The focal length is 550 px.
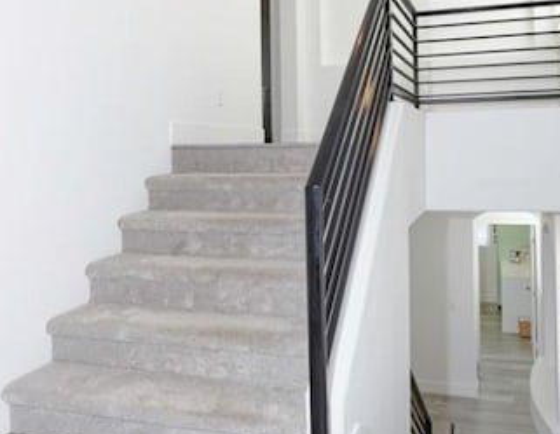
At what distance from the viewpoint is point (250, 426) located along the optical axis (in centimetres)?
201

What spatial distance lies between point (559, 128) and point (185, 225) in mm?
2345

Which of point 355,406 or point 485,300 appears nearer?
point 355,406

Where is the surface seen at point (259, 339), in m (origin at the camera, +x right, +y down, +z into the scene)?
(-0.07, 0.46, 2.27)

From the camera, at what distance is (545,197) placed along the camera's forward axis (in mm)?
3299

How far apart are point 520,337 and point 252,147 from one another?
33.0ft

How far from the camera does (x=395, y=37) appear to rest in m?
3.19

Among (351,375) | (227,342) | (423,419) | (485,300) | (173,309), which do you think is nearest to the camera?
(351,375)

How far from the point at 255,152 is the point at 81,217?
1044mm

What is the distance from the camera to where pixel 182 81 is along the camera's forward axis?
3712mm

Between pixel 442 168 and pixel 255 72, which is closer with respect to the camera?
pixel 442 168

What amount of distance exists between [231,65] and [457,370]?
581 cm

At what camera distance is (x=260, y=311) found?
8.25 feet

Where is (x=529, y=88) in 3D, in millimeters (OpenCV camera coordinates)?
(2371, -1217, 4846)

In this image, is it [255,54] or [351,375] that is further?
[255,54]

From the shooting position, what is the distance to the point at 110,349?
253 cm

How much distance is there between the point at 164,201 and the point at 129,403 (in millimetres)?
1349

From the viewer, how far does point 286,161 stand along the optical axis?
332 cm

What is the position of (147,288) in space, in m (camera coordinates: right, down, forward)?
(-0.61, 0.32, 2.77)

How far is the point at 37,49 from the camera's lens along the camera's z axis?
2.53 metres

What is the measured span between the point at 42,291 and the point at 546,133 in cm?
293

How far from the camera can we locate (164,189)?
330cm

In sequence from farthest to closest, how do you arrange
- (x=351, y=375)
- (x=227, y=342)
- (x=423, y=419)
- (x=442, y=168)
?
(x=423, y=419), (x=442, y=168), (x=227, y=342), (x=351, y=375)
